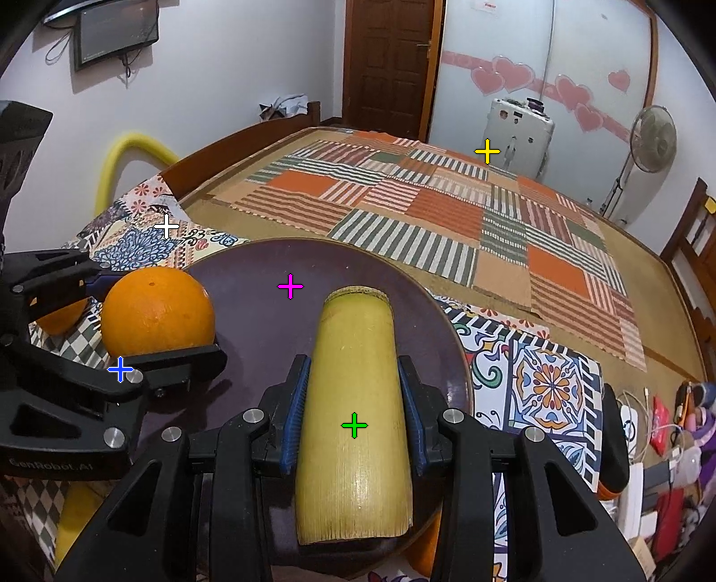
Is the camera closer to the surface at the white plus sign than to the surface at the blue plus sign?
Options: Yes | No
No

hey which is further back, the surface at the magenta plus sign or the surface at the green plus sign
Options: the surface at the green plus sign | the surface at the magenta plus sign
the surface at the magenta plus sign

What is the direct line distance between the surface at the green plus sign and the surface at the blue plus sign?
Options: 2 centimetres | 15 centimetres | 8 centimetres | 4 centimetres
8 centimetres

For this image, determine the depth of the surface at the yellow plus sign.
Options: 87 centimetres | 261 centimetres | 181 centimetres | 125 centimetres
125 centimetres

